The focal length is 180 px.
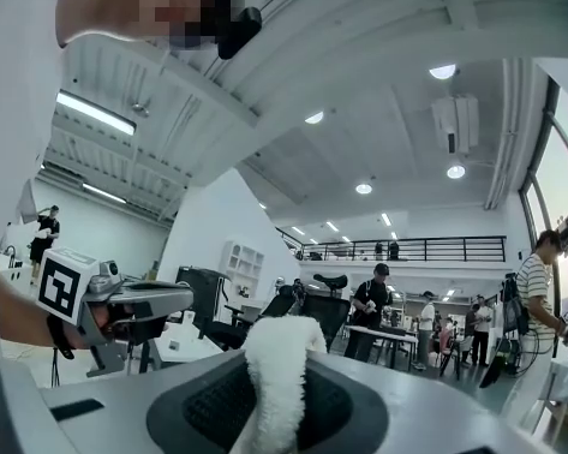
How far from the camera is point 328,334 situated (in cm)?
137.7

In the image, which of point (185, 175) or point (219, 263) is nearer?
point (185, 175)

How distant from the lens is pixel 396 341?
144.7 cm

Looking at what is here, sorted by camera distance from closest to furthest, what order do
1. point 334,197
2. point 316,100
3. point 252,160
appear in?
1. point 316,100
2. point 252,160
3. point 334,197

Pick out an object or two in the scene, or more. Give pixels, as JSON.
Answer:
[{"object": "cloth", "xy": [273, 411]}]

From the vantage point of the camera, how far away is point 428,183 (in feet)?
18.918

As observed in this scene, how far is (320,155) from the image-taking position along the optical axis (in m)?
6.230

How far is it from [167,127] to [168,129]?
0.96 inches

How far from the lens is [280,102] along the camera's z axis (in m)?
1.622

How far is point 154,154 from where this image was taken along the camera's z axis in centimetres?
270.7

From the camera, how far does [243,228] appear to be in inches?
174.82

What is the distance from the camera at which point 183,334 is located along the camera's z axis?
3.766 feet

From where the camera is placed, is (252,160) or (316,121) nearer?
(316,121)

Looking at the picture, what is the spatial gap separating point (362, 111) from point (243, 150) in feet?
13.038

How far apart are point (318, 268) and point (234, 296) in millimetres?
4409

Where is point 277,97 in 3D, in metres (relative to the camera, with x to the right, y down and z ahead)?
(-0.042, -1.258, 1.630)

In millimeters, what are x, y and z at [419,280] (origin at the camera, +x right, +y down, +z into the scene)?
(4585, 1625, 5200)

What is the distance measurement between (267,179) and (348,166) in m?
3.312
